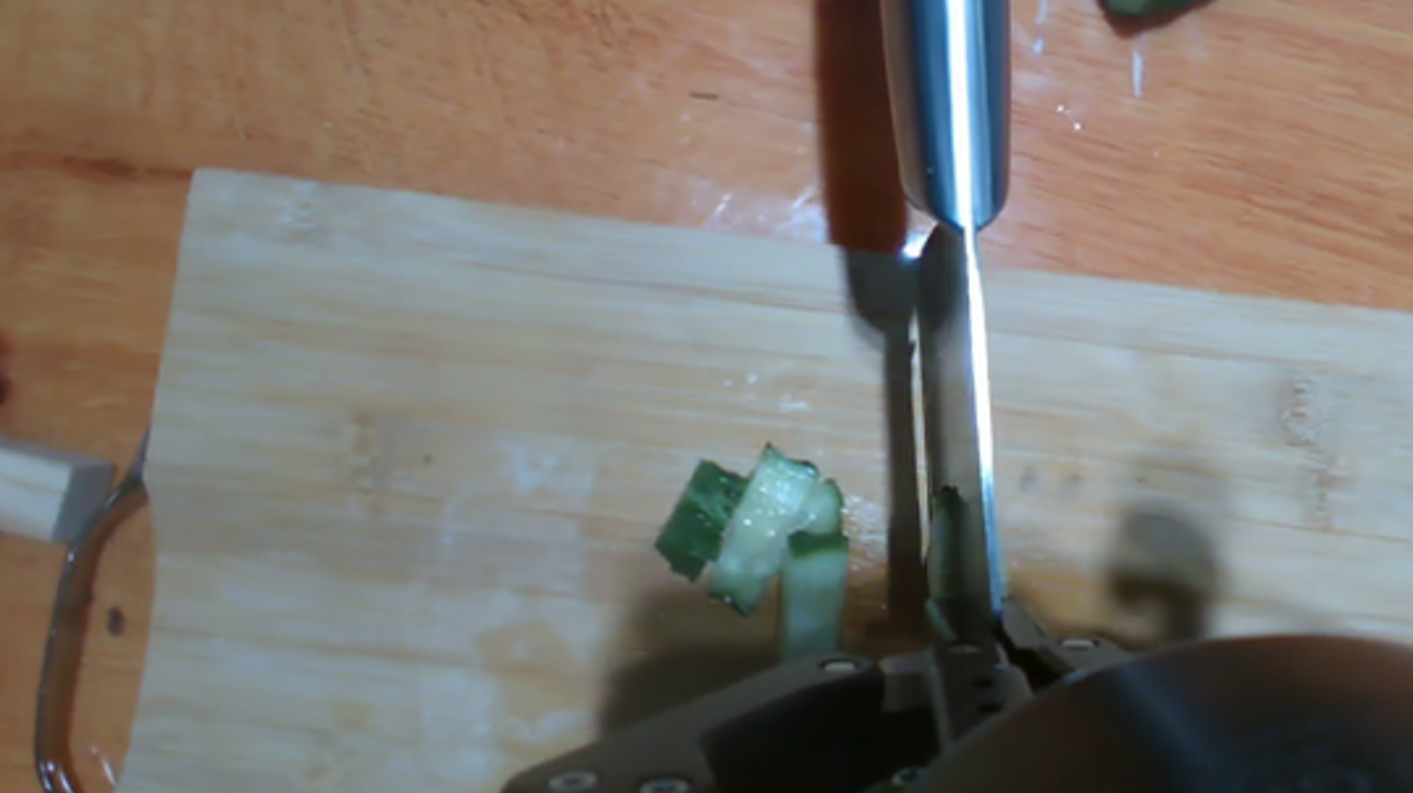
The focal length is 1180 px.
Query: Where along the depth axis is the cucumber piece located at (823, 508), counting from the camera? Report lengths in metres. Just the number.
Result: 0.283
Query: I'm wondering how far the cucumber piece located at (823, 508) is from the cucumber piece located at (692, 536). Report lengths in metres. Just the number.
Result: 0.032
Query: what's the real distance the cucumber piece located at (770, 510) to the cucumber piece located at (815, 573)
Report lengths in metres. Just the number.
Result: 0.019
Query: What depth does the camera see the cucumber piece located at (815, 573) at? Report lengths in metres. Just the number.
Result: 0.277
